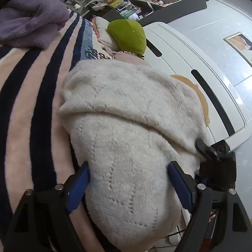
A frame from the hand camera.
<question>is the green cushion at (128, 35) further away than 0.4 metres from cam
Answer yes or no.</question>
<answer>Yes.</answer>
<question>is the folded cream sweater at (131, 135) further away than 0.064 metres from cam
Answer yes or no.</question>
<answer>Yes.</answer>
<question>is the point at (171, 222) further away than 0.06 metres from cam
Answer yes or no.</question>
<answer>Yes.</answer>
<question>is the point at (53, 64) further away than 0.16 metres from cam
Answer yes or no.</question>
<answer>Yes.</answer>
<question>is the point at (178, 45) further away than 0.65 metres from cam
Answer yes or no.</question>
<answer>Yes.</answer>
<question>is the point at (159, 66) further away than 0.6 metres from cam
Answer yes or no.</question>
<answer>Yes.</answer>
